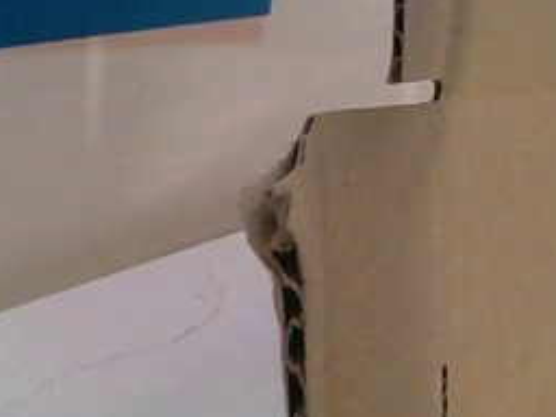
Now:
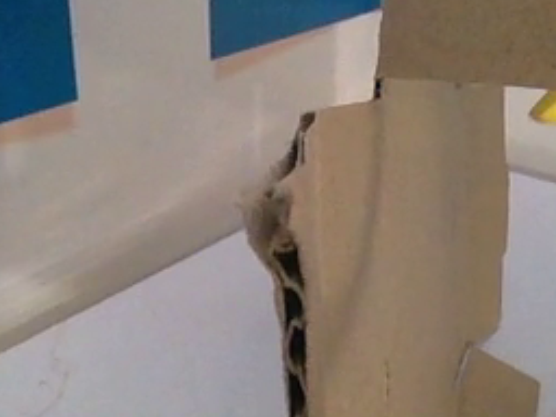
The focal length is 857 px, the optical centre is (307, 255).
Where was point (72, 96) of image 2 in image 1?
[265, 9]
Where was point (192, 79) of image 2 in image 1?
[373, 15]
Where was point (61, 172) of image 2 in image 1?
[240, 86]
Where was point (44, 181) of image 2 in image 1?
[223, 92]
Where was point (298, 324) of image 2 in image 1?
on the gripper
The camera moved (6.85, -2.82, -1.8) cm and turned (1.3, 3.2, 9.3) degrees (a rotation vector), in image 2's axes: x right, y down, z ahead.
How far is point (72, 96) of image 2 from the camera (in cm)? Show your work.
In image 1: (265, 9)
Lens distortion: small
With the camera's turn undone = (265, 9) rotated by (-1.3, -3.2, -9.3) degrees = (180, 42)
Parallax in x = 180 − 72 = 108 px
Pixels from centre = 180 − 307 = -127 px
Depth = (focal length × move right − pixels from centre × move ahead) ÷ parallax = (857 × 6.85 − (-127) × (-1.8)) ÷ 108 = (5870.45 − 228.6) ÷ 108 = 5641.85 ÷ 108 = 52.2 cm
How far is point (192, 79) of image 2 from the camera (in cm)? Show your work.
In image 1: (373, 15)
Lens distortion: small
With the camera's turn undone = (373, 15) rotated by (-1.3, -3.2, -9.3) degrees = (287, 33)
Parallax in x = 287 − 192 = 95 px
Pixels from centre = 287 − 307 = -20 px
Depth = (focal length × move right − pixels from centre × move ahead) ÷ parallax = (857 × 6.85 − (-20) × (-1.8)) ÷ 95 = (5870.45 − 36) ÷ 95 = 5834.45 ÷ 95 = 61.4 cm
